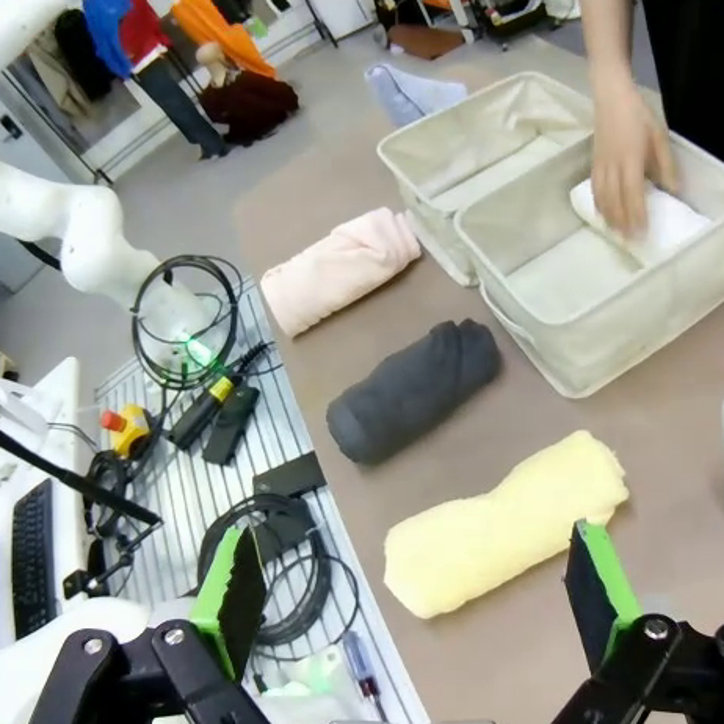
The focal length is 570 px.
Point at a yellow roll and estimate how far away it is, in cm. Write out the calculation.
Pixel: (511, 522)
Edge pixels: (387, 587), (621, 466)
Size in the image = √((621 - 387)² + (587 - 466)²) = 263 px
Physical size ≈ 24.1 cm
Depth = focal length × physical size / size in the image = 570 × 24.1 / 263 = 52.2 cm
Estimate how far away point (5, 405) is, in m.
0.927
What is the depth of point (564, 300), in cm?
68.0
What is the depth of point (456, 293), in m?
0.751
